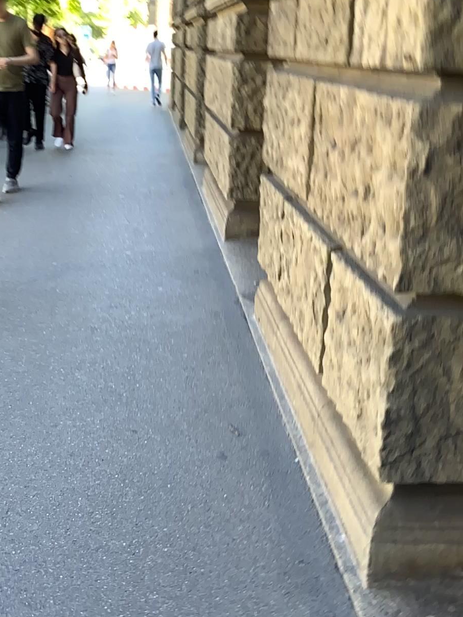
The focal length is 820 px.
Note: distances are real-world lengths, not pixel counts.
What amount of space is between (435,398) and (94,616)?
3.31 feet

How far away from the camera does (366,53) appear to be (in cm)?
217

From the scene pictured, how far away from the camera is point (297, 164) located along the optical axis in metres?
3.14

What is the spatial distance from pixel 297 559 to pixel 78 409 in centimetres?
119

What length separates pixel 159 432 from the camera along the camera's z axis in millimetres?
3015

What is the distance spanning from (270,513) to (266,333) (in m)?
1.56

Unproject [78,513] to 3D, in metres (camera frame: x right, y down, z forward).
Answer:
(-0.46, 0.62, 2.49)

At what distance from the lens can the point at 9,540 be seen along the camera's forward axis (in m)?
2.34

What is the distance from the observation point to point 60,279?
4762 mm

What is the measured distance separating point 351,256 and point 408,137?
552mm

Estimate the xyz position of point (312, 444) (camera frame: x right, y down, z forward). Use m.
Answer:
(0.27, 0.45, 2.78)

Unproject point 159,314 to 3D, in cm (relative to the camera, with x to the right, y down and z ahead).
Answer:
(-38, 3, 426)

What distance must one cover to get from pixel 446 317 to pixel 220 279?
117 inches

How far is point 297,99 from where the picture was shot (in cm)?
313

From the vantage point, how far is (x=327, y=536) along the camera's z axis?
242 cm

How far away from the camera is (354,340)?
7.62ft

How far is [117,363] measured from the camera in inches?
142
